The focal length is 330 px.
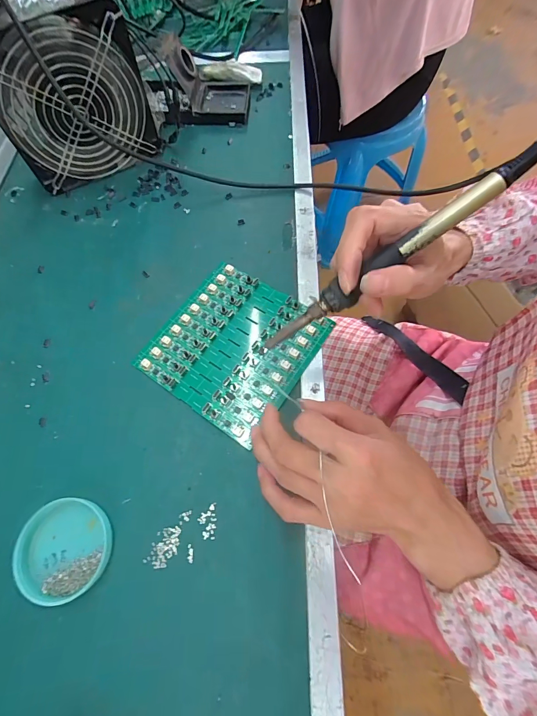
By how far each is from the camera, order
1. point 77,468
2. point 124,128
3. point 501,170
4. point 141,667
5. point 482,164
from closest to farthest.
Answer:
point 501,170, point 141,667, point 77,468, point 124,128, point 482,164

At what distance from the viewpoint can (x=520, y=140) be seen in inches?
65.31

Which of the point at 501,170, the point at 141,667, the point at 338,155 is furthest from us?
the point at 338,155

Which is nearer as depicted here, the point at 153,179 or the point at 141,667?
the point at 141,667

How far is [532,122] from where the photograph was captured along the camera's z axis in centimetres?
169.3

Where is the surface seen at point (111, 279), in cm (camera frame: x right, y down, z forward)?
(-16.9, -8.4, 33.4)

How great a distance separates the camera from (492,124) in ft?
5.417

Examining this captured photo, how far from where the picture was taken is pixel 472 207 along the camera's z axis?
0.202 m

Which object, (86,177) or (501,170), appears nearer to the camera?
(501,170)

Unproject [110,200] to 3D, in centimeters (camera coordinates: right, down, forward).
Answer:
(-19.3, -19.1, 37.7)

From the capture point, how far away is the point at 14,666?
0.213 m

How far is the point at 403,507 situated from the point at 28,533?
0.870 feet

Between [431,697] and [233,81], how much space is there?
1.293 metres

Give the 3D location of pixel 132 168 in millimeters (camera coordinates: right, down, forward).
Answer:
(-173, -238, 393)

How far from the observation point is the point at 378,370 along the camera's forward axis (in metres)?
0.493

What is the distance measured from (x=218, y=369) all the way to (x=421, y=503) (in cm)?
18.2

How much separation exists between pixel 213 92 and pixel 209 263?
0.949ft

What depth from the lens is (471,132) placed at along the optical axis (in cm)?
160.8

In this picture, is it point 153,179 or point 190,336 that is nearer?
point 190,336

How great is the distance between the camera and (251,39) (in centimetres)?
50.8

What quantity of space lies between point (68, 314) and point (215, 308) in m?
0.150

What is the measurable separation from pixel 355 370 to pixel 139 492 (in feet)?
1.086

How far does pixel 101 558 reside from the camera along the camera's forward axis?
0.774ft
